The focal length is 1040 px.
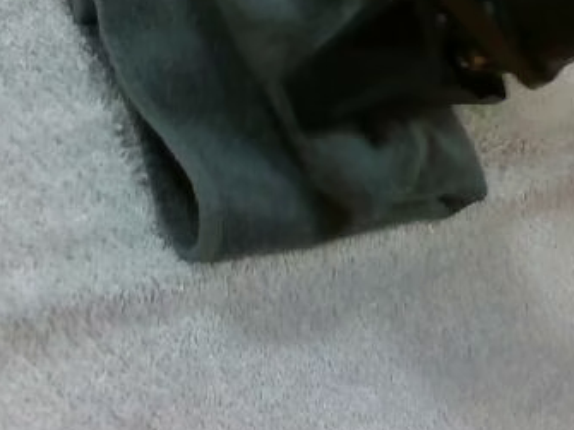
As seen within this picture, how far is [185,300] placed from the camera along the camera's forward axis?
383 millimetres

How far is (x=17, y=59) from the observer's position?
0.392m

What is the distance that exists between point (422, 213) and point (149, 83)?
0.133m

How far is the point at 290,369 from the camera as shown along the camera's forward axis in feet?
1.286

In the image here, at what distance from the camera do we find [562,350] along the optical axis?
18.46 inches

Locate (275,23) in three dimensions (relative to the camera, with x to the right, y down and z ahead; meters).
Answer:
(-0.004, -0.075, 0.413)

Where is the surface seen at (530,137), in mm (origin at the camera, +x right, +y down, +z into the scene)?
(123, -39, 521)

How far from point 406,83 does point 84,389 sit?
0.490 ft

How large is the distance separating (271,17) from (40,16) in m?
0.086

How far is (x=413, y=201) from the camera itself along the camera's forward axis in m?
0.449

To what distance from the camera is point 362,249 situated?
0.435 metres

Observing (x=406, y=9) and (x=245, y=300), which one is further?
(x=245, y=300)

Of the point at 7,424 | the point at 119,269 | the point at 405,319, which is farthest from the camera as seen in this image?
the point at 405,319

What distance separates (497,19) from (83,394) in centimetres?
18.2

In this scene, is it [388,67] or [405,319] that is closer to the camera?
[388,67]

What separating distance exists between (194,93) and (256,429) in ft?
0.428

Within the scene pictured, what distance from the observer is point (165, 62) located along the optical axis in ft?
1.341

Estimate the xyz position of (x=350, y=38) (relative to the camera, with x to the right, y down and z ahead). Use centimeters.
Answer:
(2.2, -6.0, 35.9)

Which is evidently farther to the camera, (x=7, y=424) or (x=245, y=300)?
(x=245, y=300)

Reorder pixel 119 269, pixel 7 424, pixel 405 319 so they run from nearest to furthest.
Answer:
pixel 7 424 < pixel 119 269 < pixel 405 319

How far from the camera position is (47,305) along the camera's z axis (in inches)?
14.04

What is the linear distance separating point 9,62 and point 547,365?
0.258 meters

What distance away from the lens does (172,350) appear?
372 millimetres
